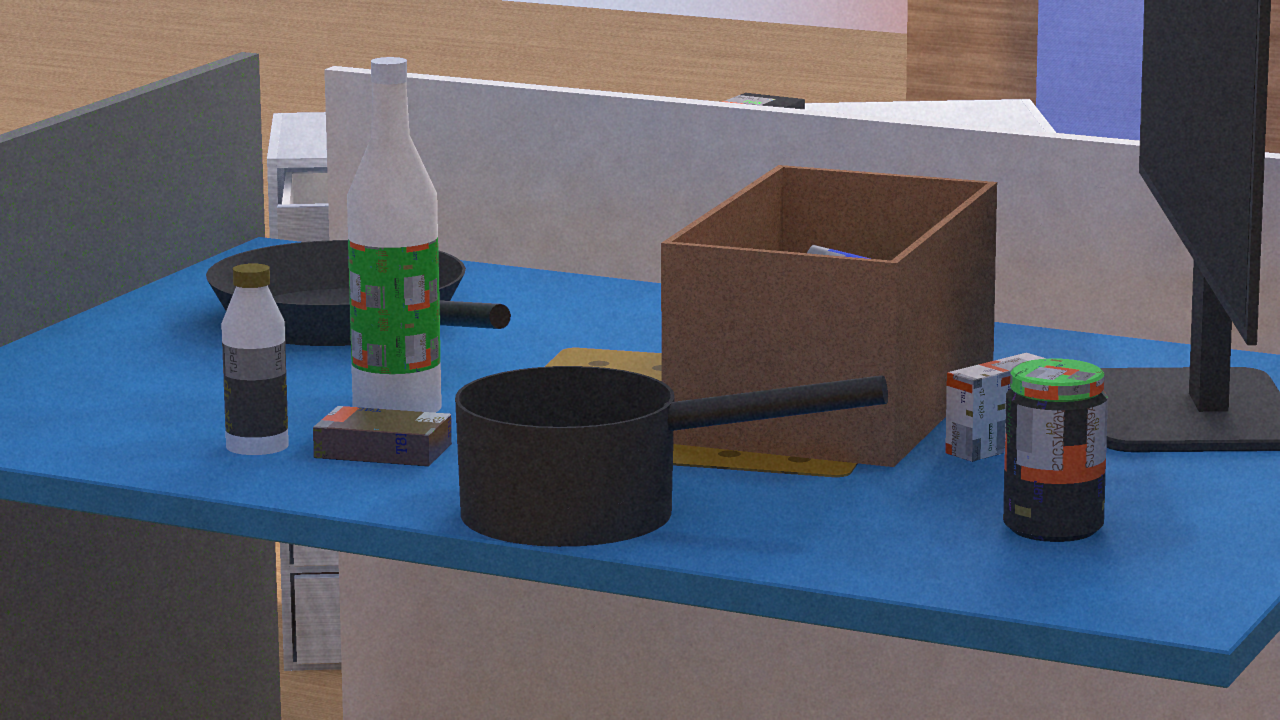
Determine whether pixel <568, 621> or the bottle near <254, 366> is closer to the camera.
the bottle near <254, 366>
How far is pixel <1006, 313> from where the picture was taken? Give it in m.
around 3.67m
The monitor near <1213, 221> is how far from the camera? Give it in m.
around 3.02m
